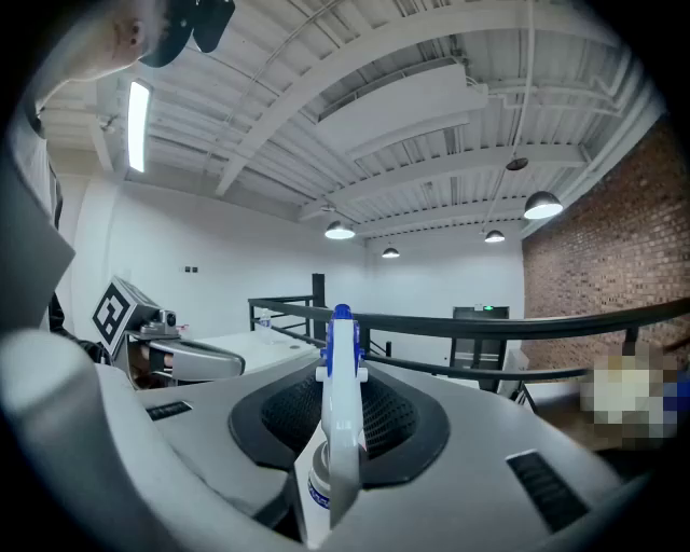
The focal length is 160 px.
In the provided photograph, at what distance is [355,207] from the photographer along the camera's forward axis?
3.83 meters

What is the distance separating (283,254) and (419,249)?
4.38 m

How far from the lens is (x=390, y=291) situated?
229.49 inches

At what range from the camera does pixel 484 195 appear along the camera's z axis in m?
2.83

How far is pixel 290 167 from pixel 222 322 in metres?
2.91

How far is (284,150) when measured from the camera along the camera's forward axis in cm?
193.0

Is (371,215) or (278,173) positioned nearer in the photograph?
(278,173)

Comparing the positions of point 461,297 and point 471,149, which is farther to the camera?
point 461,297

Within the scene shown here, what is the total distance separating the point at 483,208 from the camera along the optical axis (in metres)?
3.04

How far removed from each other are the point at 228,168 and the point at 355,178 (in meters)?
2.10

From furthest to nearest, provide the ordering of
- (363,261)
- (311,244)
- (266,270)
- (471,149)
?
(363,261)
(311,244)
(266,270)
(471,149)

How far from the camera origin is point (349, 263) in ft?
17.52

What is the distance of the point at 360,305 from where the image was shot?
5.78 meters

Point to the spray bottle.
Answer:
[336, 357]

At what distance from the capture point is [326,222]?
14.863ft

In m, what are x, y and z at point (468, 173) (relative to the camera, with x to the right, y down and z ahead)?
(1.837, -1.510, 1.855)

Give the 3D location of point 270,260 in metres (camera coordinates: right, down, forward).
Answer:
(-1.565, -0.286, 3.207)

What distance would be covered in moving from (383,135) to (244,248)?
2895 mm
